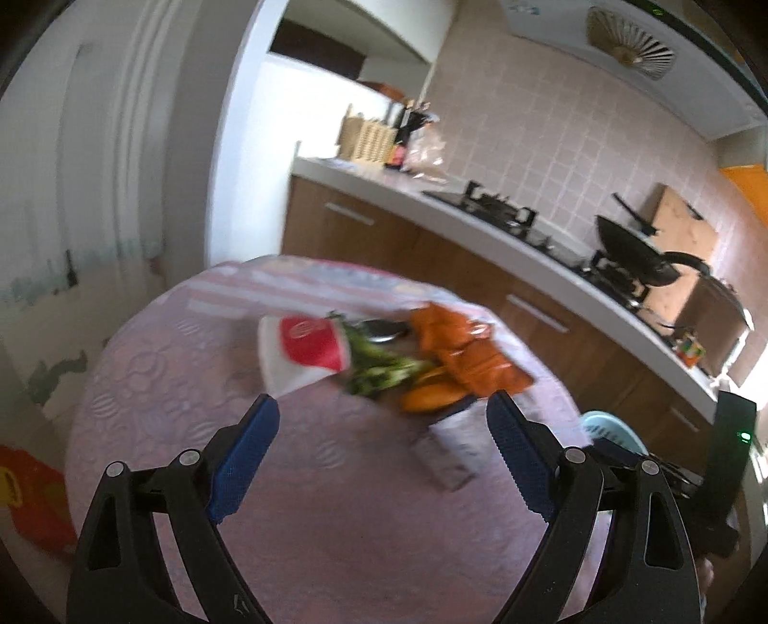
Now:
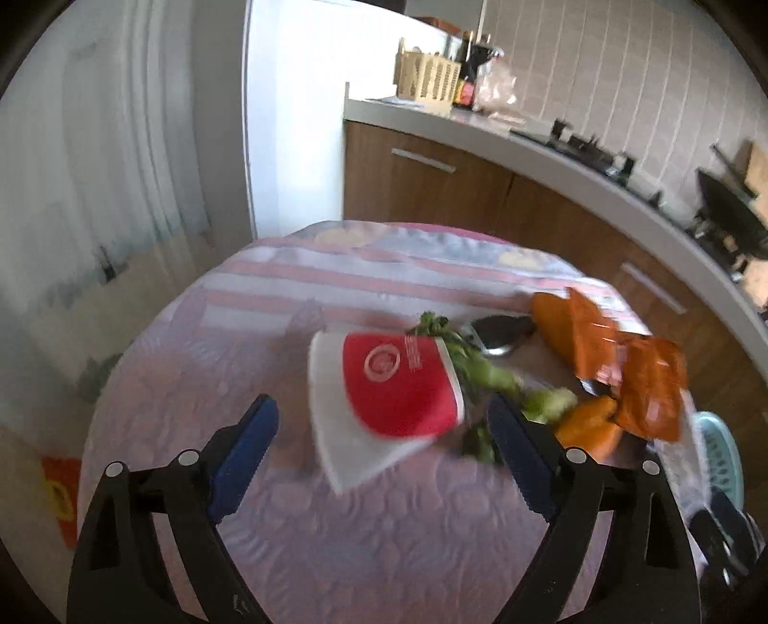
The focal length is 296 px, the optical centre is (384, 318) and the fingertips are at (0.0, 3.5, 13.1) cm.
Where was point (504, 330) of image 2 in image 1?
[386, 328]
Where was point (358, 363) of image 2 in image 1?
[287, 329]
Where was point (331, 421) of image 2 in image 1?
[270, 357]
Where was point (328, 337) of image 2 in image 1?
[270, 318]
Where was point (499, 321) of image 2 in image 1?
[383, 323]
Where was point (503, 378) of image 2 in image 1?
[379, 352]
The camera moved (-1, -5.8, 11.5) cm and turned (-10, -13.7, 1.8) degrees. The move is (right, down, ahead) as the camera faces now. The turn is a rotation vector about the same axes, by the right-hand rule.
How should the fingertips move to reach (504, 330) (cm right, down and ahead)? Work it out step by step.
In image 1: (386, 328)
Lens distortion: small
With the camera's turn undone = (386, 328) rotated by (10, 13.7, -1.8) degrees = (458, 274)
Parallax in y = 274 - 330 = -56 px
Pixels from centre = 274 - 318 = -44 px
Depth = (focal length · move down - pixels from centre · move ahead) / parallax = (296 · (-5.8) - (-44) · 11.5) / (-56) = (-1716.8 - (-506)) / (-56) = -1210.8 / (-56) = 21.6 cm
Right of the camera ≈ 9.3 cm
Down from the camera ≈ 1.0 cm
From the fingertips = (right, down, depth) - fingertips = (9.3, 1.0, 21.6) - (0.0, 3.5, 13.1) = (9.3, -2.5, 8.5) cm
Would closing now pinch that exact spot? no
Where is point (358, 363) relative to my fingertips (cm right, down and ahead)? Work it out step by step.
In image 1: (287, 329)
Lens distortion: small
With the camera's turn undone = (287, 329) rotated by (10, 13.7, -1.8) degrees = (360, 279)
Parallax in y = 279 - 363 = -84 px
Pixels from centre = 279 - 318 = -39 px
Depth = (focal length · move down - pixels from centre · move ahead) / parallax = (296 · (-5.8) - (-39) · 11.5) / (-84) = (-1716.8 - (-448.5)) / (-84) = -1268.3 / (-84) = 15.1 cm
Right of the camera = (x - centre x) · depth / focal length = (358 - 384) · 15.1 / 296 = -1.3 cm
Down from the camera = (y - centre y) · depth / focal length = (363 - 318) · 15.1 / 296 = 2.3 cm
From the fingertips = (right, down, depth) - fingertips = (-1.3, 2.3, 15.1) - (0.0, 3.5, 13.1) = (-1.3, -1.2, 2.0) cm
Would closing now pinch that exact spot? no
